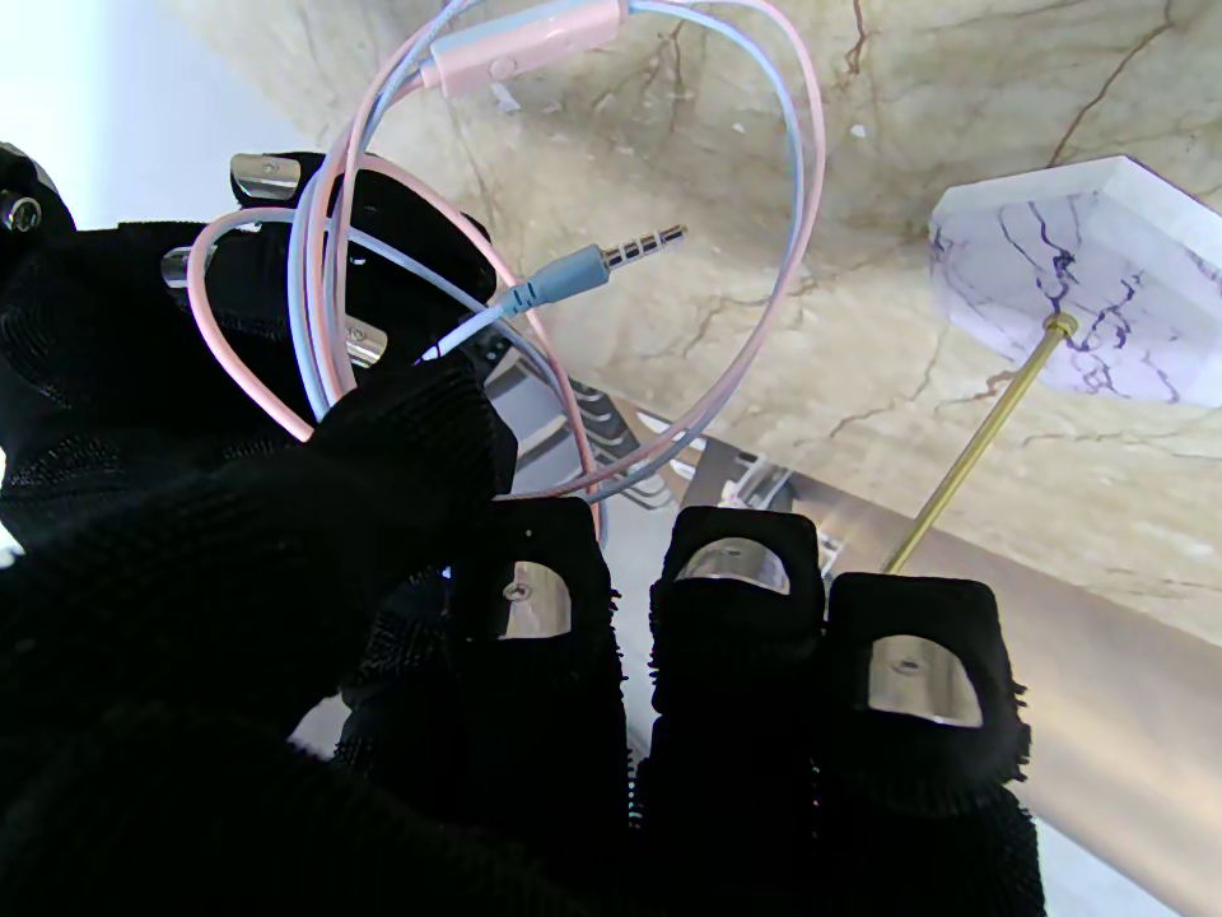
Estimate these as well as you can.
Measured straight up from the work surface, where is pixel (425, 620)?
~18.0 cm.

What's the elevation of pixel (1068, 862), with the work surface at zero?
~14.0 cm.

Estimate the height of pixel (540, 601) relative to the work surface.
~16.3 cm.

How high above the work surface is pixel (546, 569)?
~16.0 cm.

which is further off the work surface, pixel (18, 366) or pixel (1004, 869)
Pixel (18, 366).

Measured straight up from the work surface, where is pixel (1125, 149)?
~0.0 cm.

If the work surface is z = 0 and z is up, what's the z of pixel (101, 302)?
~17.5 cm.

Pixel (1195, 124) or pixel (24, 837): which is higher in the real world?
Pixel (24, 837).

